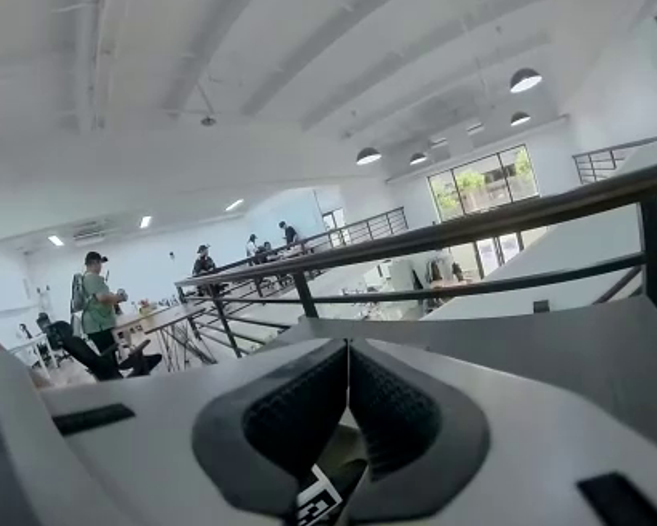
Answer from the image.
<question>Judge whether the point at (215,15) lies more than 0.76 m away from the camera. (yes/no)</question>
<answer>Yes</answer>
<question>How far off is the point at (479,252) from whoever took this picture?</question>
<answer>Approx. 7.77 m</answer>
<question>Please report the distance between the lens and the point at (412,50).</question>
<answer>Approx. 3.15 m</answer>
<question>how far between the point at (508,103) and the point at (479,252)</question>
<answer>Approx. 5.09 m</answer>
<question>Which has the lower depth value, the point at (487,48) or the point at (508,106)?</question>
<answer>The point at (487,48)</answer>
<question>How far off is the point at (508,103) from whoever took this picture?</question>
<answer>Approx. 4.42 m</answer>
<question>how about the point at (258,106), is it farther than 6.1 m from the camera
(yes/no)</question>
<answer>No</answer>
